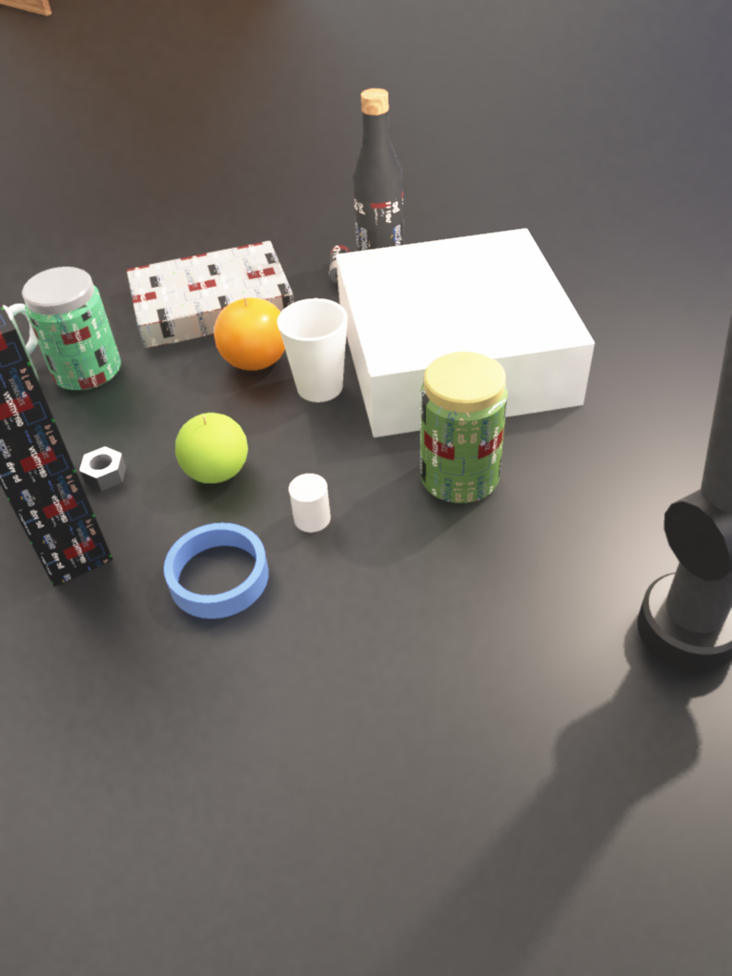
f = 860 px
| more remote of point (468, 243) and point (218, 471) | Point (468, 243) |
| camera proximity the jar at (71, 328) vs point (634, 192) | The jar at (71, 328) |
| dist the nut at (100, 462) to the jar at (71, 328) | 6.1 in |
| the nut at (100, 462) distance to camera | 35.1 in |
| point (533, 266) range from camera | 38.1 in |
| more distant of point (149, 223) / point (93, 558) | Point (149, 223) |
| point (653, 504) camera depth | 32.6 in |
